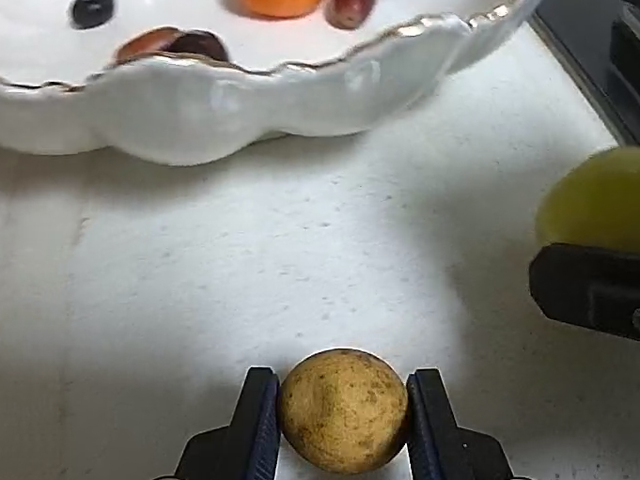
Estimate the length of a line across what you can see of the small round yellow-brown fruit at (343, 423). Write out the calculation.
Real span ≈ 2.5 cm
Edges: (343, 348), (343, 474)
Apparent span = 474 - 348 = 126 px
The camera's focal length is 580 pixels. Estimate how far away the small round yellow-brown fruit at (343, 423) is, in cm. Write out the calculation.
Distance from the camera = focal length × real span / apparent span = 580 × 2.5 / 126 = 11.5 cm
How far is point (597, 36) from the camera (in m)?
0.267
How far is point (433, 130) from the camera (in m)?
0.215
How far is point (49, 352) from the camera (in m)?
0.150
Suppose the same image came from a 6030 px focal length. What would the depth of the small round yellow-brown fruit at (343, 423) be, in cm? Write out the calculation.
Distance from the camera = focal length × real span / apparent span = 6030 × 2.5 / 126 = 119.6 cm
